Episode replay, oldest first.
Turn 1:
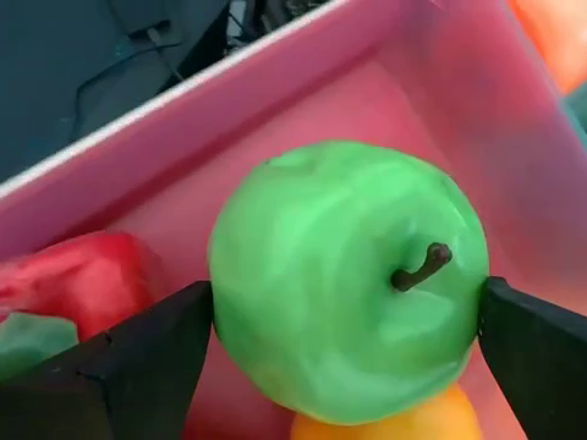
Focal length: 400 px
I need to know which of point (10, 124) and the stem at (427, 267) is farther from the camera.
point (10, 124)
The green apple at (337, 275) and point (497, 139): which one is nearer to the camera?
the green apple at (337, 275)
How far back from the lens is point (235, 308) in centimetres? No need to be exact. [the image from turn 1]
around 9 cm
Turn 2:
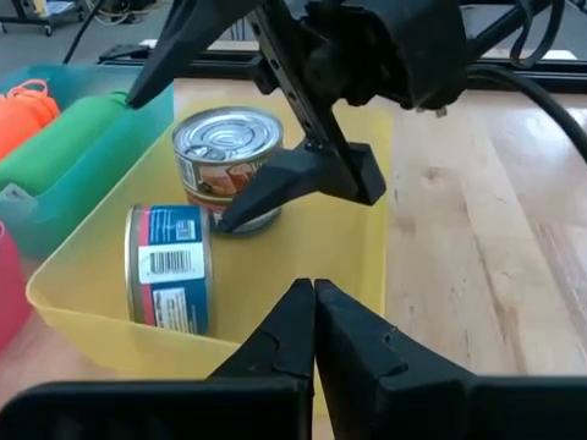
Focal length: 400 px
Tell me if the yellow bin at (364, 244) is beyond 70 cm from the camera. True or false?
false
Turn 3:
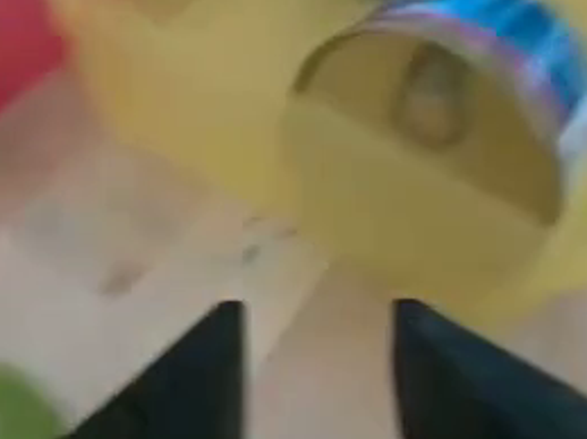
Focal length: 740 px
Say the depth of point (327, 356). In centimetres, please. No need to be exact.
around 22 cm
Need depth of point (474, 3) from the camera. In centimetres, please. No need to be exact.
around 20 cm
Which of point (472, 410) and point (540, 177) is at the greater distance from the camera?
point (540, 177)
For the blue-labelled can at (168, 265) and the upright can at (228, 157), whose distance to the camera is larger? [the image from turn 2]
the upright can
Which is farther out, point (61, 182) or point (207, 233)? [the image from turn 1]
point (207, 233)
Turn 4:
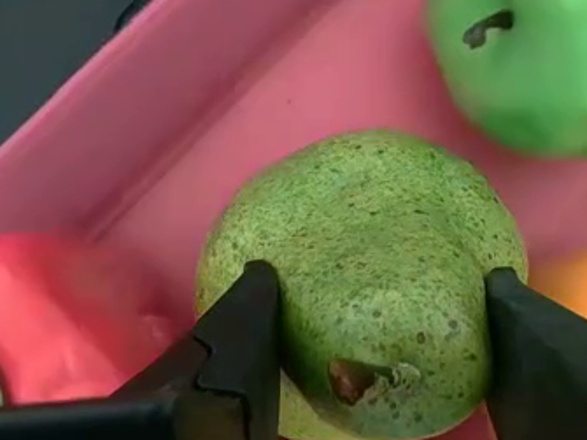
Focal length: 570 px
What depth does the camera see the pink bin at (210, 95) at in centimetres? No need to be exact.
around 17 cm
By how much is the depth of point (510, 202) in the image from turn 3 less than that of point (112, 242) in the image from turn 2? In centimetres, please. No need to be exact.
7 cm
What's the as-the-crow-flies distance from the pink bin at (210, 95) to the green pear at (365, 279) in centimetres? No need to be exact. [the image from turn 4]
around 10 cm
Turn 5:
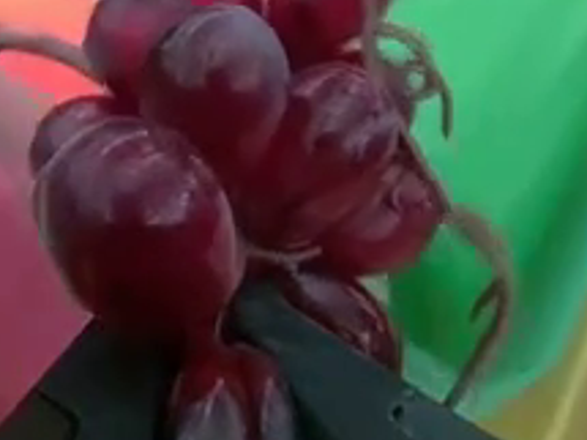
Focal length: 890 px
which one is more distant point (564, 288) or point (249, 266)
point (564, 288)
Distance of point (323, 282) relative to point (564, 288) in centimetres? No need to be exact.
around 9 cm
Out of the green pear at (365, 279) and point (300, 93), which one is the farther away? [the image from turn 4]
point (300, 93)
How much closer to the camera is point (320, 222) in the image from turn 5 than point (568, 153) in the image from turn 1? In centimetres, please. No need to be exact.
6 cm
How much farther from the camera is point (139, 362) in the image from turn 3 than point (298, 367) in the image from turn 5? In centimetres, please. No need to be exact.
13 cm
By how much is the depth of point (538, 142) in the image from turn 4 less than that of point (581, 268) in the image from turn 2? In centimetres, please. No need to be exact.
16 cm
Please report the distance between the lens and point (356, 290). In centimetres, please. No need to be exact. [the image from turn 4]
around 8 cm
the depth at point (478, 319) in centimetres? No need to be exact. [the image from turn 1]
around 10 cm
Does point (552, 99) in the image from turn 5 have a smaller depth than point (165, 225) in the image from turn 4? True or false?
false
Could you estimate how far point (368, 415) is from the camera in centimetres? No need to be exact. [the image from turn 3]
around 22 cm
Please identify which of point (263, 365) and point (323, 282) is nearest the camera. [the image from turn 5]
point (263, 365)
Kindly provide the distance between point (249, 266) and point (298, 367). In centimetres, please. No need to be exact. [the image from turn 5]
around 2 cm
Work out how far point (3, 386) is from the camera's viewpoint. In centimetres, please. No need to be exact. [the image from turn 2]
around 22 cm
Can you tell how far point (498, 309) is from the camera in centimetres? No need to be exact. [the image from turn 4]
around 9 cm
